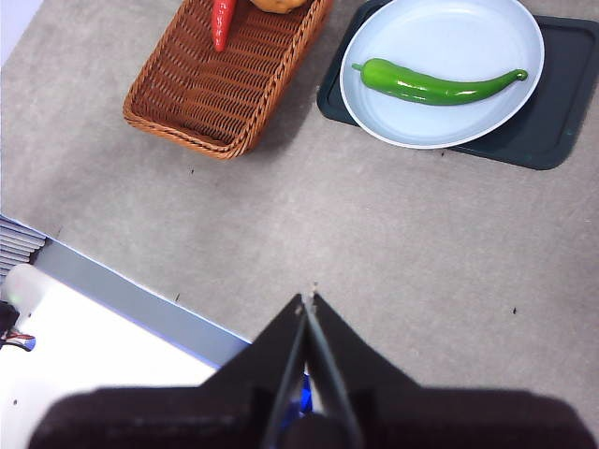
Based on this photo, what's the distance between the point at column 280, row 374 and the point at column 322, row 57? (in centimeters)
Roughly 50.0 centimeters
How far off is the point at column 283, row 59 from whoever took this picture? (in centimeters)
Roughly 46.1 centimeters
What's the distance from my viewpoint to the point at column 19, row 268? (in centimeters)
Roughly 57.7 centimeters
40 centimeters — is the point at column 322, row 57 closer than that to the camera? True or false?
False
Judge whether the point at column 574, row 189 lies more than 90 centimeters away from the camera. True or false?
False
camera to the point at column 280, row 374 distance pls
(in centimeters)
Roughly 8.4 centimeters
